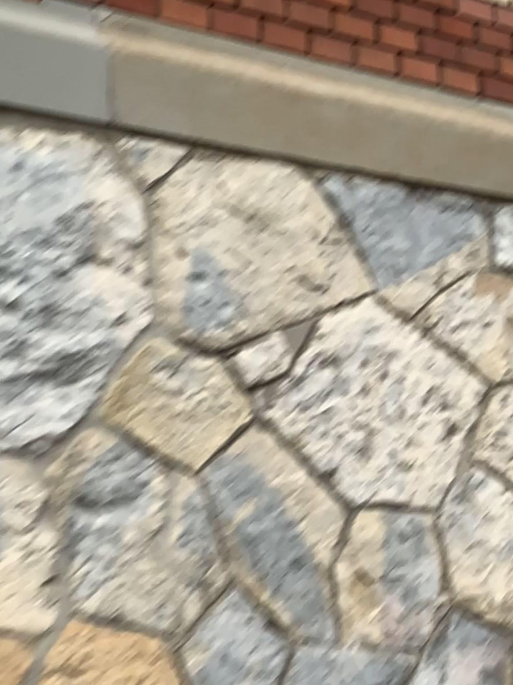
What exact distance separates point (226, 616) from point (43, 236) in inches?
31.0

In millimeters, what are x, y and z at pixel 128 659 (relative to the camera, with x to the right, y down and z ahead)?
(-226, 560, 1594)

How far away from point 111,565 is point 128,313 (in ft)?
1.53

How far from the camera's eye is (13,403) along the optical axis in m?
1.57

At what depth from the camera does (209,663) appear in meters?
1.67

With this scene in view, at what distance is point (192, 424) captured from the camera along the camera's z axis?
1.74m

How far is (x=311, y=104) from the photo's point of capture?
79.8 inches

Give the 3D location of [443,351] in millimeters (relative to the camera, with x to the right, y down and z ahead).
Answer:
(423, 22, 2094)

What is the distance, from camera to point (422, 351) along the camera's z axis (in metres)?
2.06

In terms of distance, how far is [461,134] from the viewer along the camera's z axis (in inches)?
88.0

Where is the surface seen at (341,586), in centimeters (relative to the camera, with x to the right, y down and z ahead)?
(17, 49, 185)

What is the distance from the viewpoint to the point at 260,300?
187 cm

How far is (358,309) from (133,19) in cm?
80

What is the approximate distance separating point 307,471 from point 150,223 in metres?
0.59

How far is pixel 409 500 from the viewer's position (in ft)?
6.47

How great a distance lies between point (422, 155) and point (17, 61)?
966 millimetres

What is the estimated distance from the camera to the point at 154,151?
180 cm

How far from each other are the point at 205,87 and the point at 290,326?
1.73 ft
